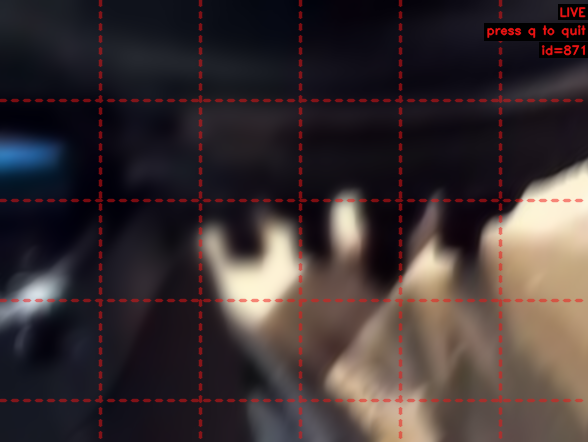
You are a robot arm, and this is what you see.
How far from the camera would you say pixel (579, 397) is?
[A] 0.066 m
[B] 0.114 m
[B]
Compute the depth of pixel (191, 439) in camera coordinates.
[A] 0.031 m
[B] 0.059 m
[B]
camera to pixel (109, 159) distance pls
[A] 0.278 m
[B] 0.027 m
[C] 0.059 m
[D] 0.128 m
[C]
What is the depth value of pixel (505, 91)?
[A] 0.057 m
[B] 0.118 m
[A]
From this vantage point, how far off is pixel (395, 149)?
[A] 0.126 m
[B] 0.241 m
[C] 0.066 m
[C]
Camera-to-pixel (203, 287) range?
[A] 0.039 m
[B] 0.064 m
[B]
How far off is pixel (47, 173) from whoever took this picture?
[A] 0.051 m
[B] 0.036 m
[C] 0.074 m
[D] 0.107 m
[A]
